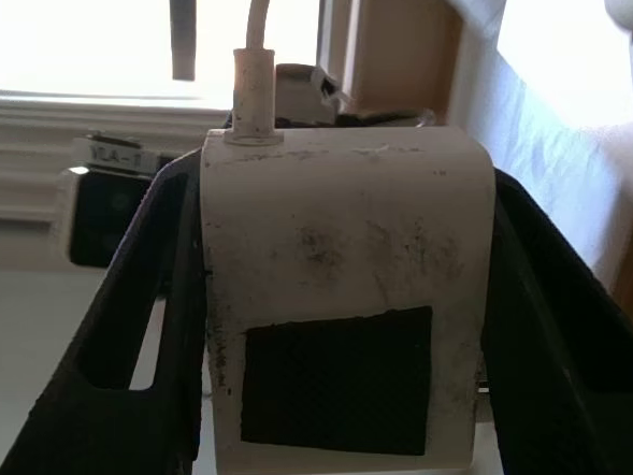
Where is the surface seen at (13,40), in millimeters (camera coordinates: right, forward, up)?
(-1239, 2723, 805)

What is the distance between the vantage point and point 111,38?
2713mm

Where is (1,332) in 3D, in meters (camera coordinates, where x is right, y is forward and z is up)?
(-1.330, 2.866, -0.401)

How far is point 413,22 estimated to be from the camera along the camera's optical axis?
2.302m

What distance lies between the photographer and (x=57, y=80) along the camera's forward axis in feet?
9.109

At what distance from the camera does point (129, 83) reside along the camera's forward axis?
278.2cm

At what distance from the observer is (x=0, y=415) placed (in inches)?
99.59

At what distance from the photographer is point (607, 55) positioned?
30.51 inches

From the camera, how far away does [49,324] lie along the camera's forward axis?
2.955m

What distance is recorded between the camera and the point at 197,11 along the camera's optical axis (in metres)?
2.651

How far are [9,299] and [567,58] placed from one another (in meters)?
2.805

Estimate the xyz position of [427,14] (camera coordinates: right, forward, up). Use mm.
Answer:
(366, 2293, 744)

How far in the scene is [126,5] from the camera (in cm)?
264.9
